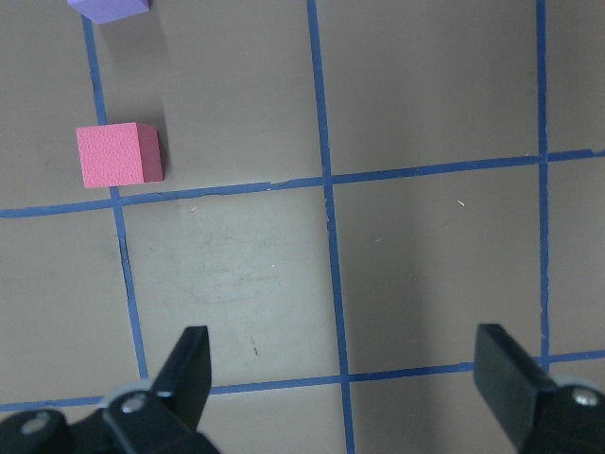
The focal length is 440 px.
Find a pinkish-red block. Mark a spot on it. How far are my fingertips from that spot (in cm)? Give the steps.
Where the fingertips would meet: at (342, 332), depth ≈ 15.9 cm
Pinkish-red block: at (118, 153), depth ≈ 43.2 cm
Ahead = object depth − fingertip depth = 43.2 − 15.9 = 27.3 cm
Right of the fingertips ≈ -19.9 cm
Down from the fingertips ≈ -10.9 cm
Straight-line distance = √(ahead² + right² + down²) = √(27.3² + (-19.9)² + (-10.9)²) = 35.5 cm
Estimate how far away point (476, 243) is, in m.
0.50
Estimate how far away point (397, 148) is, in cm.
48.9
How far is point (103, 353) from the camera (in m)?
0.53
